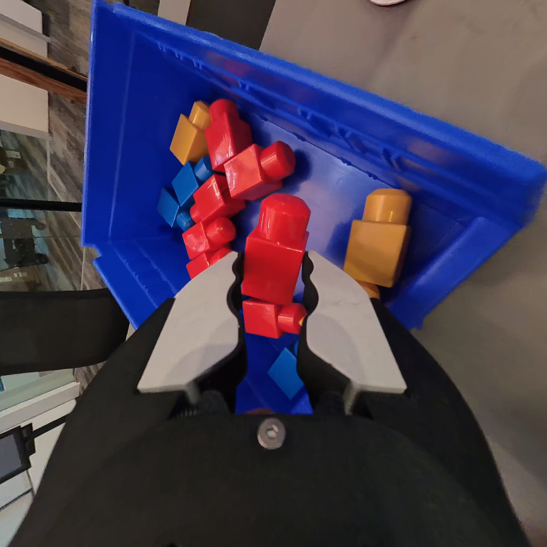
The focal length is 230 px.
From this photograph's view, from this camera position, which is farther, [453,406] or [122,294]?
[122,294]

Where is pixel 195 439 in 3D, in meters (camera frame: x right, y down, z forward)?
(-0.016, 0.035, 0.048)

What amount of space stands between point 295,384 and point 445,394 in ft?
0.50

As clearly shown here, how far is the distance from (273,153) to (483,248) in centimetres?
14.4

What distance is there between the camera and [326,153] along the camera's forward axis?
183 mm

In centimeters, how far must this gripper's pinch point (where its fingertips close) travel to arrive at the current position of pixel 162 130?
20.1

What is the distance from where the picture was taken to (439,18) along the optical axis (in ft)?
0.44

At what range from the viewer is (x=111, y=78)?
7.48 inches

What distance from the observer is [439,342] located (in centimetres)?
16.0

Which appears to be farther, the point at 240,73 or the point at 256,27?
the point at 256,27

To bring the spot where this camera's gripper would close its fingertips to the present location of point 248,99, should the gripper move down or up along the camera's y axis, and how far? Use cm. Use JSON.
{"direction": "up", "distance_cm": 11.3}

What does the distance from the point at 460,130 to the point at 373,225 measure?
0.08 m

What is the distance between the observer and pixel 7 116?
250.7cm

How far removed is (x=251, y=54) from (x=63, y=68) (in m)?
2.53

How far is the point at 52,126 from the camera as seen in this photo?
2691mm

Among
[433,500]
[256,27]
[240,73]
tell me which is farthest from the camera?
[256,27]

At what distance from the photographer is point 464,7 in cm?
12.8

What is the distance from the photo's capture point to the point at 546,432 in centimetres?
13.5

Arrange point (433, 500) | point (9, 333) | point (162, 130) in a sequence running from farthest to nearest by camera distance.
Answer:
point (9, 333)
point (162, 130)
point (433, 500)

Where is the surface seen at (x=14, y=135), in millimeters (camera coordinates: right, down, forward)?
(-4094, -2186, 3634)

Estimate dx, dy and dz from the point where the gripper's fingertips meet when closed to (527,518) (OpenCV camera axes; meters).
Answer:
(0.162, 0.167, 0.004)

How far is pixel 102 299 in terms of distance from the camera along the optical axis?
30.60 inches

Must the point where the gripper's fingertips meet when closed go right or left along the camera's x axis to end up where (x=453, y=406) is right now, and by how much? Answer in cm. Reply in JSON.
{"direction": "right", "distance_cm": 4.5}

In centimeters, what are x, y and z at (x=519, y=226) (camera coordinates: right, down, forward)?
(9.9, -1.9, 9.2)

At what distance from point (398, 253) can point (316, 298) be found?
0.07 m

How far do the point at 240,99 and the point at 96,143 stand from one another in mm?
139

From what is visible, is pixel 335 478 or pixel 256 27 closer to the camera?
pixel 335 478
